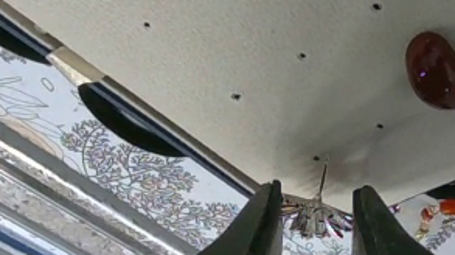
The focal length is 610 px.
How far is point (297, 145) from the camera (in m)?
0.14
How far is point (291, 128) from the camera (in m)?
0.14
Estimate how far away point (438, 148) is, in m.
0.14
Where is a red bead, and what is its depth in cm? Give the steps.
Position in the image: (437, 75)
Endpoints: (417, 36), (453, 107)
Size in the image = sqrt((453 - 417)^2 + (107 - 36)^2) = 80 px
Physical size ≈ 1.6 cm
Depth = focal length * physical size / size in the image = 610 * 1.6 / 80 = 12.2 cm
